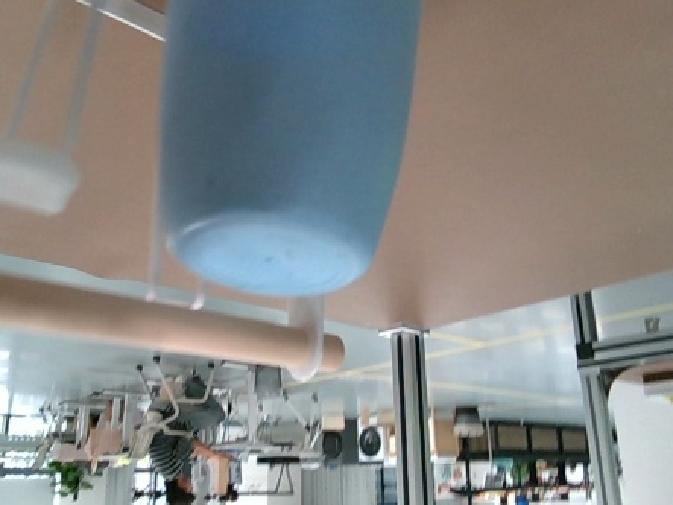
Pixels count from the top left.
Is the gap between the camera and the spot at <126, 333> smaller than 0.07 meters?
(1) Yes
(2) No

2

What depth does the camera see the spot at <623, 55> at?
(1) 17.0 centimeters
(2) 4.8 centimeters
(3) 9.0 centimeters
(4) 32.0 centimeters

4

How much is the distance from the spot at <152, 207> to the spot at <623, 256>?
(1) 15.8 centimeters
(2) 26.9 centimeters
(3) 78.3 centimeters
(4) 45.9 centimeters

4

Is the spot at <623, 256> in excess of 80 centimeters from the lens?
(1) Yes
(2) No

2

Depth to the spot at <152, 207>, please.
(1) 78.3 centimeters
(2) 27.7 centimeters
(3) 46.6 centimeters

3

